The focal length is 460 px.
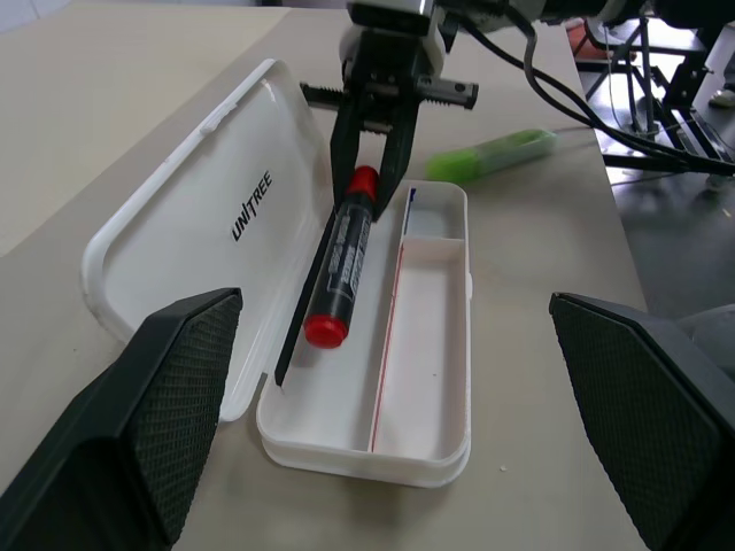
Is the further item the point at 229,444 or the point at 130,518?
the point at 229,444

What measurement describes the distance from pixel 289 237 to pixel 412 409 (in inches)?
4.92

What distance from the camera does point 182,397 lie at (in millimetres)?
70

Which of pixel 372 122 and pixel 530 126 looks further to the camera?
pixel 530 126

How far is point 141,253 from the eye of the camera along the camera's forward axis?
15.2cm

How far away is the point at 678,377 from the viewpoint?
63 millimetres

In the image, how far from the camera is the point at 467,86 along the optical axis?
0.241 m

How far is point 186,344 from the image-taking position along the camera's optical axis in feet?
0.239

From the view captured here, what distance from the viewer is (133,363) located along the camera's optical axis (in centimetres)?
6.5

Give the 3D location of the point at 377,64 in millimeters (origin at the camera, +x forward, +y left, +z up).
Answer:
(238, -6, 113)

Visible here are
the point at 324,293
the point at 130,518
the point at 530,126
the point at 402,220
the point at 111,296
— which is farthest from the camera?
the point at 530,126

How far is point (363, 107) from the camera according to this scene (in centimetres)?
25.0

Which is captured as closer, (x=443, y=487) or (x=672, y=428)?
(x=672, y=428)

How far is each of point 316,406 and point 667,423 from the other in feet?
0.507

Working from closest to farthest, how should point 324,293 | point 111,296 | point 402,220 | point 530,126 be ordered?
point 111,296
point 324,293
point 402,220
point 530,126

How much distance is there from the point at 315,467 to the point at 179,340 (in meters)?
0.123

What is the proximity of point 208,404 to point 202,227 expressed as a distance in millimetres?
123

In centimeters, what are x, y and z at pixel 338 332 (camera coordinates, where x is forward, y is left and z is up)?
(18.4, 1.1, -2.2)

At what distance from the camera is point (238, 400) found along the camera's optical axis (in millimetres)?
203

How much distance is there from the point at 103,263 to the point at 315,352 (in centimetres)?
10.8

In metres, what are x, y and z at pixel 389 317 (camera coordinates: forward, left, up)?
(0.233, -0.012, -0.020)

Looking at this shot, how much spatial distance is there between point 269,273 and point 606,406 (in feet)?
0.620

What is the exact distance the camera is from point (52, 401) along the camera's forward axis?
0.211 m
